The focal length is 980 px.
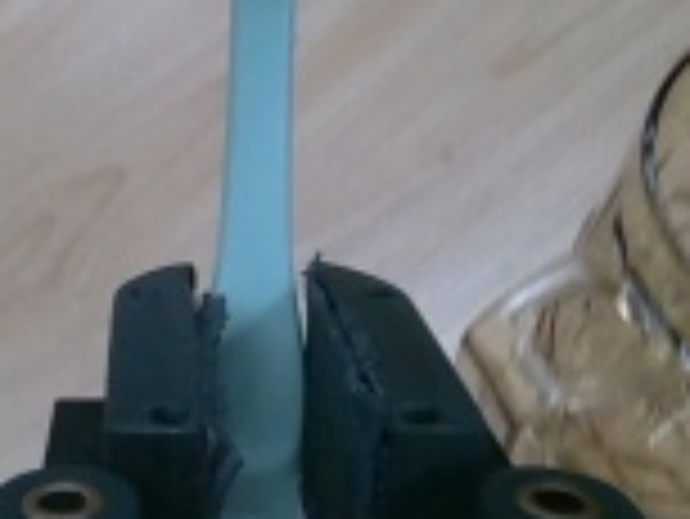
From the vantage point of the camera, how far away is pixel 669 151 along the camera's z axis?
0.228 metres

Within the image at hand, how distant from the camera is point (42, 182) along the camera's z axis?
0.287 m

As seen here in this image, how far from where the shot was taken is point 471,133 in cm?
30.9

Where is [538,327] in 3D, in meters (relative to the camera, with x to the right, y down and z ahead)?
(0.033, 0.012, 0.182)

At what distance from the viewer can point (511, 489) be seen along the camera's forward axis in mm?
77

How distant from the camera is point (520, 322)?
183 millimetres

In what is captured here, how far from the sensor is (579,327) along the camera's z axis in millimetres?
183

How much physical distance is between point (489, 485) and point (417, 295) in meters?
0.203

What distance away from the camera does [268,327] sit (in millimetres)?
106

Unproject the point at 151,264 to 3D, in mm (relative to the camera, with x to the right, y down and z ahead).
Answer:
(-56, 1, 277)

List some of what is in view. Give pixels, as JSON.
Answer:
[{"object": "slim pale-blue plastic toothbrush", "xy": [250, 69]}]

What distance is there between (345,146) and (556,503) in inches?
9.13

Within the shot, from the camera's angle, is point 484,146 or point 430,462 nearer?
point 430,462

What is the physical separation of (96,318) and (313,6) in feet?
0.428

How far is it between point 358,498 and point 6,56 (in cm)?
26.7

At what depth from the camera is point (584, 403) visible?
18.0cm

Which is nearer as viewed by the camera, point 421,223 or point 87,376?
point 87,376

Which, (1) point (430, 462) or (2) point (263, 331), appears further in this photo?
(2) point (263, 331)
